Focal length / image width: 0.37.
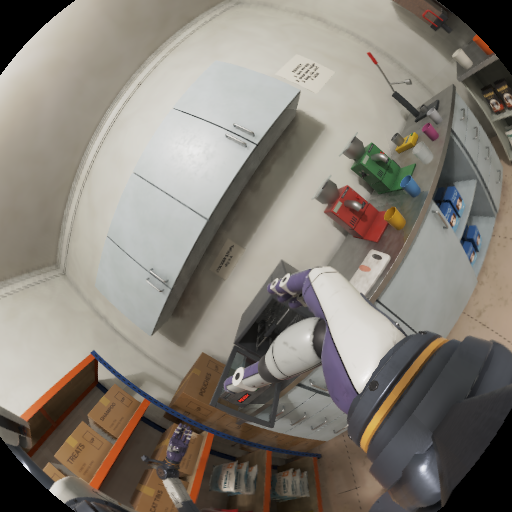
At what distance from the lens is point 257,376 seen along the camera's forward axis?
0.361ft

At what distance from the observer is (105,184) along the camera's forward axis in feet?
3.748

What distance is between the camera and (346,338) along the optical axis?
69mm

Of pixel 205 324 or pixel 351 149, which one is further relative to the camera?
pixel 205 324

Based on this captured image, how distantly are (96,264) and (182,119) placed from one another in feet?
4.672

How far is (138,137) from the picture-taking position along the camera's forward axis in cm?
105.8

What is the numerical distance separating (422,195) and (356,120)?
803 millimetres

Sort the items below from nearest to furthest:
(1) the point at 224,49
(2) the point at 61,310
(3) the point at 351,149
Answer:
(3) the point at 351,149 < (1) the point at 224,49 < (2) the point at 61,310

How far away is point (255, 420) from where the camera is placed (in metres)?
0.529

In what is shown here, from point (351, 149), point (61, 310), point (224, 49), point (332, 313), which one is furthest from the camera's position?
point (61, 310)

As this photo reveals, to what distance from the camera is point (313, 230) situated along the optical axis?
1111mm

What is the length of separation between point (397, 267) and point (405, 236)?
12.5cm

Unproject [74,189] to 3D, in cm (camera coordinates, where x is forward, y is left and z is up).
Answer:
(111.3, 171.6, 62.9)

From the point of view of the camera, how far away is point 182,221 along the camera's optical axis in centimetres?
85.4

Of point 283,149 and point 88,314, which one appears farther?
point 88,314

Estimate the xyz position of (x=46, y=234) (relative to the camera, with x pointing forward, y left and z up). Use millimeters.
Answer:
(997, 2027, 208)

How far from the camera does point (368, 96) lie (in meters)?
0.879

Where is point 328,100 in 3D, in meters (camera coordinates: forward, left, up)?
(0.928, -0.503, 1.079)

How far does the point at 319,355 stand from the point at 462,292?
1216 mm

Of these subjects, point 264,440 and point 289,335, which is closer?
point 289,335

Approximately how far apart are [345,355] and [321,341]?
20 mm

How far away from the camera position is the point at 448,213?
590 mm

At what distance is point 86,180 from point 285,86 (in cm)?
179.0
